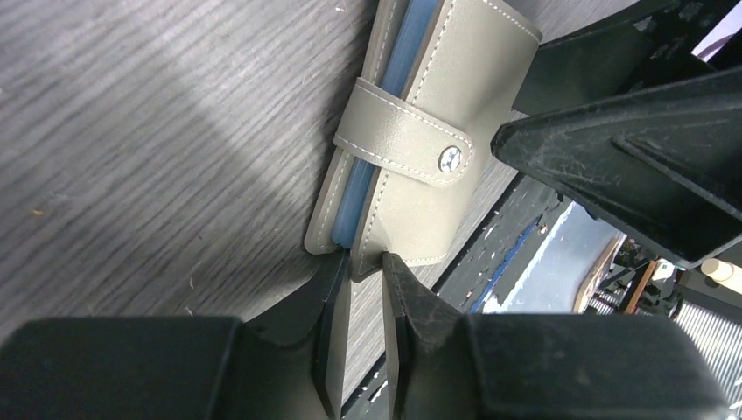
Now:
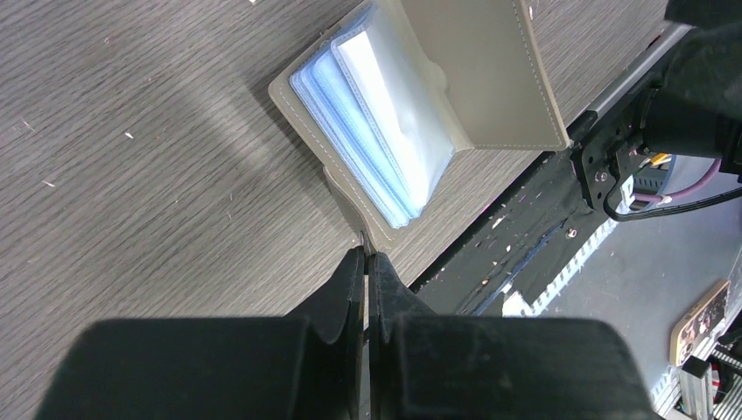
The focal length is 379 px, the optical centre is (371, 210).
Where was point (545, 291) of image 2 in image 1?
[514, 288]
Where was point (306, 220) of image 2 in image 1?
hidden
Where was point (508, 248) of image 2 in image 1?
[493, 255]
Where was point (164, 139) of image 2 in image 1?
[53, 213]
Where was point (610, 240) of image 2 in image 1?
[563, 226]
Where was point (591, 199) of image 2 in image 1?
[563, 193]
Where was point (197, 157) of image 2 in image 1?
[128, 234]
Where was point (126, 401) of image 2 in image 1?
on the gripper
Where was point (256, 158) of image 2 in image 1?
[233, 215]
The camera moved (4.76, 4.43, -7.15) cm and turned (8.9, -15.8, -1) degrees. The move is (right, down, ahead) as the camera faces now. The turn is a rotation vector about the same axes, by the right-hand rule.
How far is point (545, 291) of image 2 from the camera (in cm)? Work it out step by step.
In image 1: (514, 288)
Lens distortion: small
Without the rotation = (514, 288) rotated by (-8.9, 15.8, 1) degrees = (661, 376)
Shift in x = 661 - 545 = 116 px
Pixels from centre = 661 - 371 = 290 px
Depth = (focal length · move right - pixels from centre · move ahead) / shift = (379 · 4.76 - 290 · (-7.15)) / 116 = (1804.04 - (-2073.5)) / 116 = 3877.54 / 116 = 33.4 cm
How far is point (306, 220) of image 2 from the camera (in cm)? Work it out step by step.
In image 1: hidden, so can't triangulate
Depth ≈ 20.8 cm
